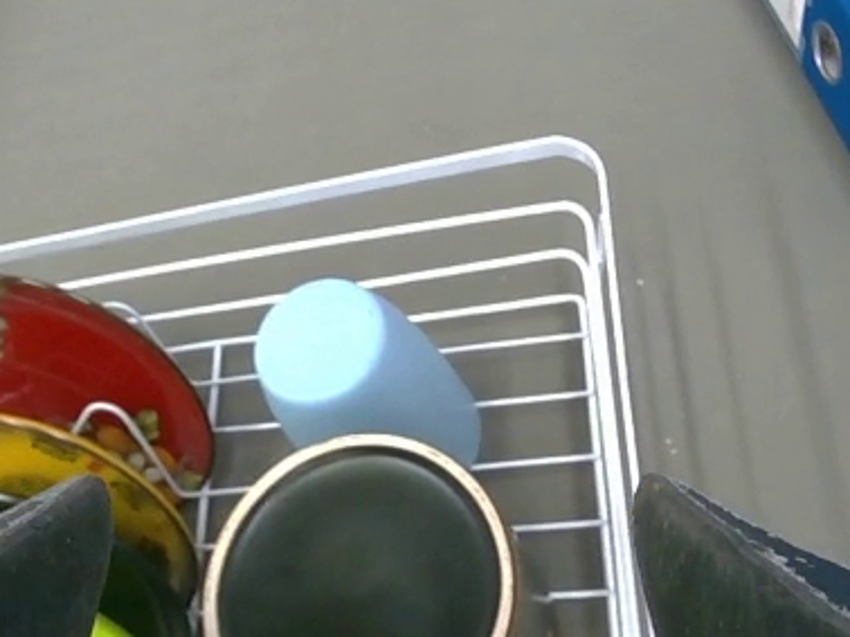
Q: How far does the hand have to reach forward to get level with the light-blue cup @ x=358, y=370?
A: about 4.8 inches
